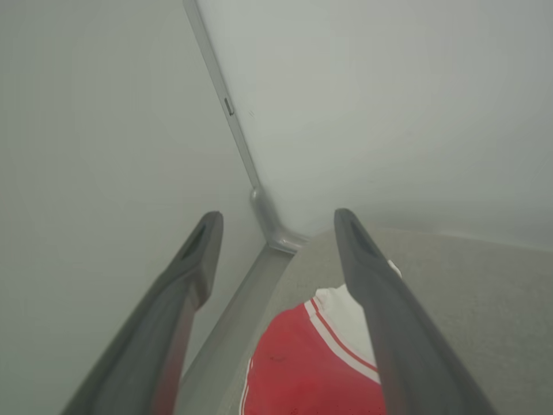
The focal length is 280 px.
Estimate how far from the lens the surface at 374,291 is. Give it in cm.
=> 7.1 centimetres
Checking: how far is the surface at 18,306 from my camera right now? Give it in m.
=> 0.328 metres
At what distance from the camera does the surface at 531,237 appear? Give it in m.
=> 0.451 metres
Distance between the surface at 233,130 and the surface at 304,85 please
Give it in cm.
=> 18.5 centimetres
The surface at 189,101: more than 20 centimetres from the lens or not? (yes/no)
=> Yes
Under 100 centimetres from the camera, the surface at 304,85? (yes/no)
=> Yes
